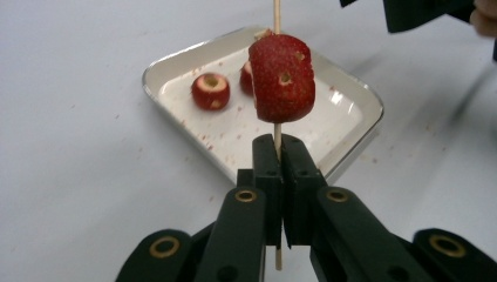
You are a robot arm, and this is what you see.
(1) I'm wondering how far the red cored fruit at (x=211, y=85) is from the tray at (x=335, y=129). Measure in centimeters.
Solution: 10.3 cm
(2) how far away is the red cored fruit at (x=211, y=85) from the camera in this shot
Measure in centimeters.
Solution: 18.9 cm
